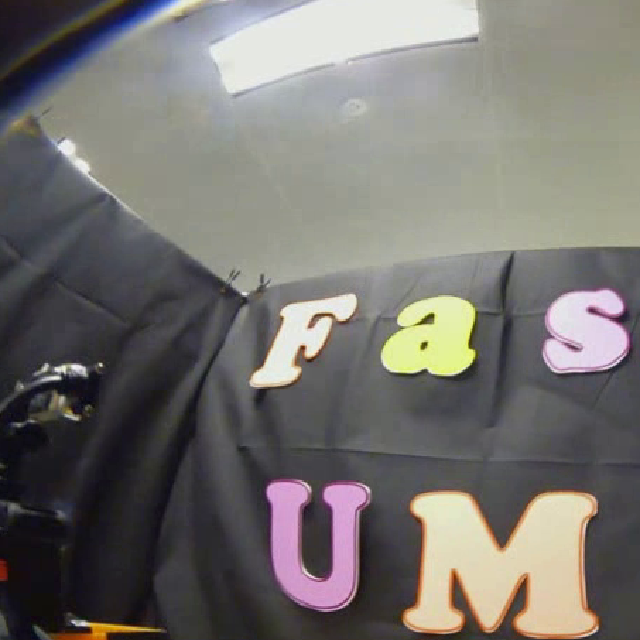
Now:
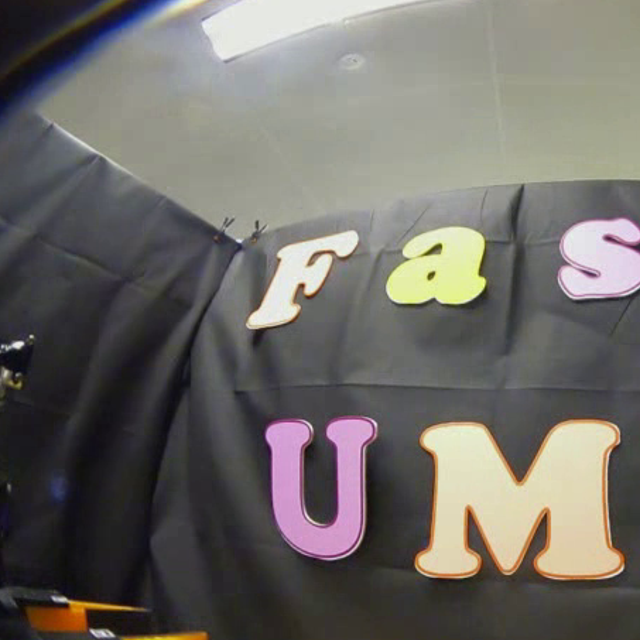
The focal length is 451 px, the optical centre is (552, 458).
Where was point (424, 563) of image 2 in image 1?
[412, 618]
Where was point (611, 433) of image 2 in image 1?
[588, 503]
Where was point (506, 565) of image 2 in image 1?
[487, 624]
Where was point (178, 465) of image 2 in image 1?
[183, 512]
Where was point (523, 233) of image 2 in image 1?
[511, 304]
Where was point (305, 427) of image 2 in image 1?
[304, 488]
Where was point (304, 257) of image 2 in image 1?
[305, 319]
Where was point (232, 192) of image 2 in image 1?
[238, 242]
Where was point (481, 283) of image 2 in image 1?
[470, 355]
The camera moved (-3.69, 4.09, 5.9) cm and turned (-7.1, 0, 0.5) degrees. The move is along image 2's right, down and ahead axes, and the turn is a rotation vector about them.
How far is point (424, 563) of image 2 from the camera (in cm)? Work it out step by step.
Match in image 1: (412, 618)
Lens distortion: too large to triangulate
Estimated depth ≈ 77.8 cm
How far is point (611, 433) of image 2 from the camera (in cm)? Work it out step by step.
Match in image 1: (588, 503)
Lens distortion: small
With the camera's turn undone = (588, 503) rotated by (7.1, 0, -0.5) degrees = (588, 447)
Disparity in x = 588 - 611 = -23 px
Pixels from centre = 588 - 552 = 36 px
Depth = (focal length · move right - pixels from centre · move ahead) / disparity = (451 · (-3.69) - 36 · 5.9) / (-23) = (-1664.19 - 212.4) / (-23) = -1876.59 / (-23) = 81.6 cm
